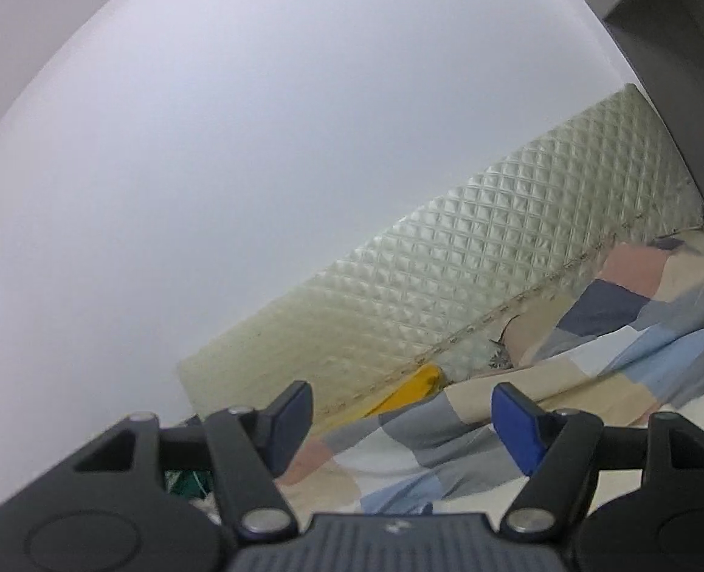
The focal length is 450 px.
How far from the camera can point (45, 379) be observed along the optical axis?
162.6cm

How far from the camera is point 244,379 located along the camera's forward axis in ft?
4.873

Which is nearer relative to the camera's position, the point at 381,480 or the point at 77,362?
the point at 381,480

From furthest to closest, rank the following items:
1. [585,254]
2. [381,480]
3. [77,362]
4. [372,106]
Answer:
1. [77,362]
2. [372,106]
3. [585,254]
4. [381,480]

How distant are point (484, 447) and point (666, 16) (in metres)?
1.547

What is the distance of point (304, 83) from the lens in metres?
1.435

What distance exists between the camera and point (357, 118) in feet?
4.658

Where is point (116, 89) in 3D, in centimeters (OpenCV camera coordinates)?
(-98.8, -79.5, 154.6)

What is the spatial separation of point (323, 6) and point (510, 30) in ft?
2.181

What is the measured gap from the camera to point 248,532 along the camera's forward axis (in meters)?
0.057

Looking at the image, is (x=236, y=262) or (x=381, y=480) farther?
(x=236, y=262)

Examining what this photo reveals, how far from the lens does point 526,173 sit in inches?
48.80

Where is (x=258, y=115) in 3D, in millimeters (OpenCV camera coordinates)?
(-337, -591, 1475)

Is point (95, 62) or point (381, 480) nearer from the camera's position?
point (381, 480)

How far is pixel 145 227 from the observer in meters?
1.603

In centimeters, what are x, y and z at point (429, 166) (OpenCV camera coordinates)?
(24.3, -38.2, 139.2)

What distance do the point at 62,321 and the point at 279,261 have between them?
3.637 ft

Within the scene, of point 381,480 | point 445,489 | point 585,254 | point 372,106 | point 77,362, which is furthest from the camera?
point 77,362

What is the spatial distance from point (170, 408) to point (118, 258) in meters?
0.630

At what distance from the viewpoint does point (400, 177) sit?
1.413 m

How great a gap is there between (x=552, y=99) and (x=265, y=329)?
1.218 meters

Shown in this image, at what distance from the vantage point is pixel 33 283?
1710 millimetres

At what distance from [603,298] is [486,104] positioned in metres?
0.752
